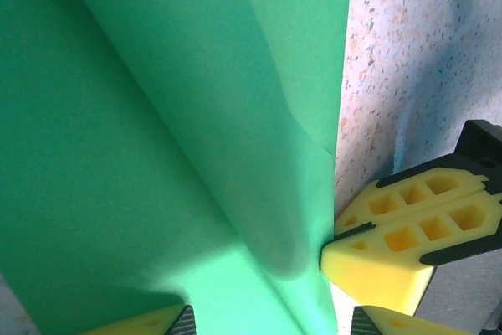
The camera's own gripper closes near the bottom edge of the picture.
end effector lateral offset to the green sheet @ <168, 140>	Left: 2.3 centimeters.
